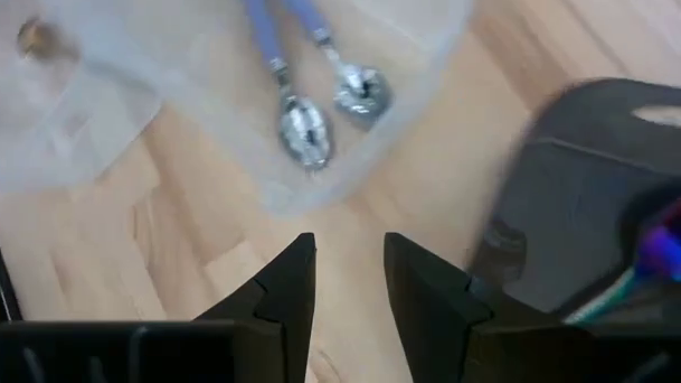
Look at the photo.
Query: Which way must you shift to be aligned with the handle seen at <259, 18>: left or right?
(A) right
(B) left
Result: (B)
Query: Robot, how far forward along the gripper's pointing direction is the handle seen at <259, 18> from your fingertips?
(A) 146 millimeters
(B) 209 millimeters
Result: (B)
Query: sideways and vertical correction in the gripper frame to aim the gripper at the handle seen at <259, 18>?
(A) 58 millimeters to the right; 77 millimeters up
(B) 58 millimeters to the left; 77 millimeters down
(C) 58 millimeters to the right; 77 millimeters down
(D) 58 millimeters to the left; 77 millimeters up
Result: (D)
